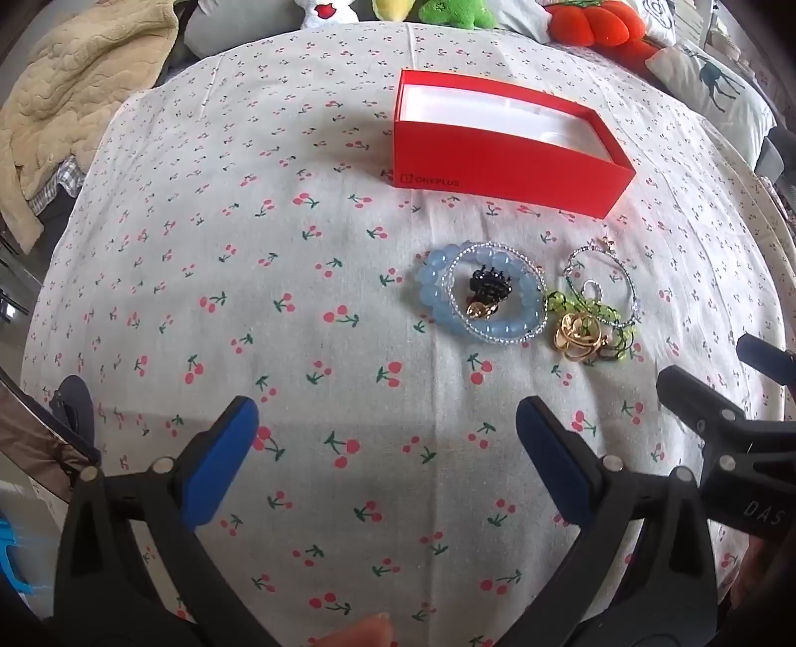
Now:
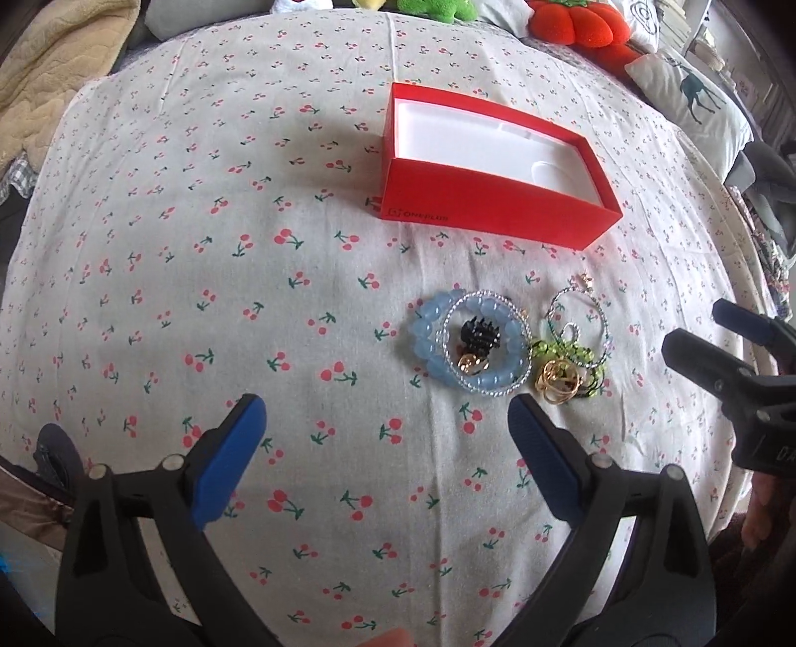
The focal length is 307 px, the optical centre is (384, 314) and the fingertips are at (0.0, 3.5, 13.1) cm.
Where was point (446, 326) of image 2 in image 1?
[452, 271]
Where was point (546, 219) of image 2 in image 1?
[558, 179]
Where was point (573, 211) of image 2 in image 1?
[584, 169]
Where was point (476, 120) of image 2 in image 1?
[484, 98]
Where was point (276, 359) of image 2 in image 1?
[282, 300]
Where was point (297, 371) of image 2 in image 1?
[301, 312]
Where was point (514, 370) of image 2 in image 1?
[529, 321]
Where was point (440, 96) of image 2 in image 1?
[447, 78]
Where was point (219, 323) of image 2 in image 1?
[235, 270]
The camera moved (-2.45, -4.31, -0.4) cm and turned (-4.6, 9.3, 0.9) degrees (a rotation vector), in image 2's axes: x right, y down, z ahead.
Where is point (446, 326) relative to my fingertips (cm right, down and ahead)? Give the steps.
In image 1: (452, 271)
Lens distortion: small
Corrected for the turn = (452, 271) rotated by (4.6, -9.3, -0.9) degrees = (401, 246)
Parallax in y = 246 - 326 = -80 px
Pixels from centre = 246 - 314 = -68 px
Depth = (focal length × move down - pixels from centre × move ahead) / parallax = (307 × (-4.31) - (-68) × (-0.4)) / (-80) = (-1323.17 - 27.2) / (-80) = -1350.37 / (-80) = 16.9 cm
Right of the camera = (x - centre x) × depth / focal length = (446 - 384) × 16.9 / 307 = 3.4 cm
Down from the camera = (y - centre y) × depth / focal length = (326 - 314) × 16.9 / 307 = 0.7 cm
Offset = (right, down, depth) - fingertips = (3.4, 0.7, 16.9) - (0.0, 3.5, 13.1) = (3.4, -2.8, 3.8) cm
Between the fingers? no
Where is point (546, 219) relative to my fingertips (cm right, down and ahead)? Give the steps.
In image 1: (558, 179)
Lens distortion: too large to triangulate
Depth ≈ 18.6 cm
Right of the camera ≈ 11.3 cm
Down from the camera ≈ -6.6 cm
Offset = (right, down, depth) - fingertips = (11.3, -6.6, 18.6) - (0.0, 3.5, 13.1) = (11.3, -10.1, 5.5) cm
Between the fingers? no
